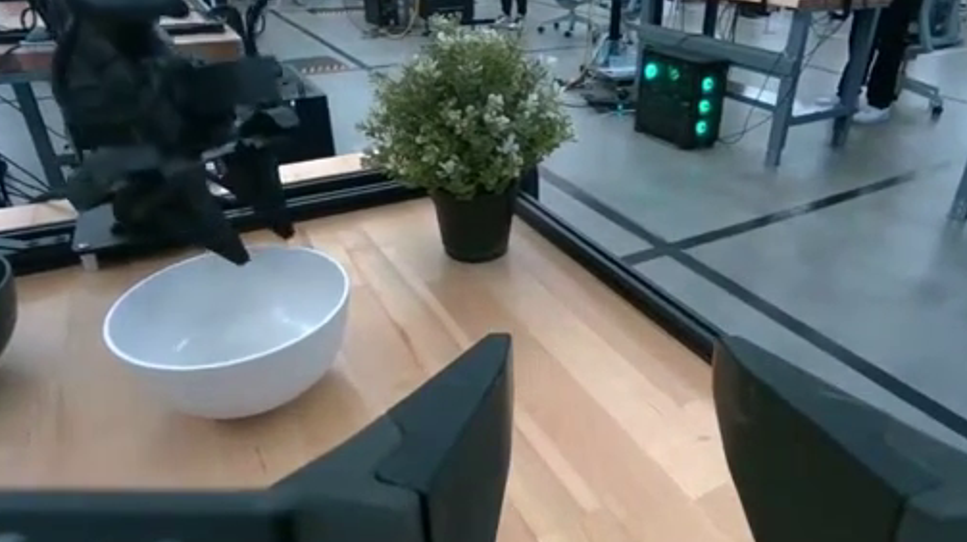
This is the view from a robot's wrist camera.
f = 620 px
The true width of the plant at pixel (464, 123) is 0.160 m.
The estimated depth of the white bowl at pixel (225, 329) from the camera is 0.478 m.
